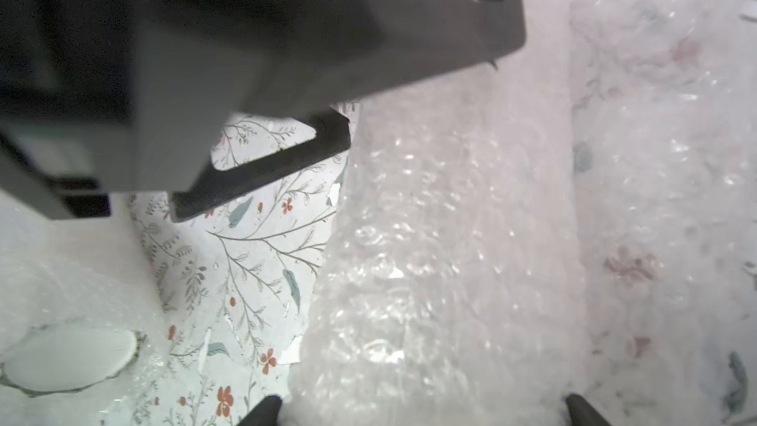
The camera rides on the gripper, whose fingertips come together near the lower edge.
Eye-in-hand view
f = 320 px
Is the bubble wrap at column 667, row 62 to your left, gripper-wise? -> Nope.
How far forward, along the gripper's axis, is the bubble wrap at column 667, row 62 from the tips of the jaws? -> 9.8 centimeters.
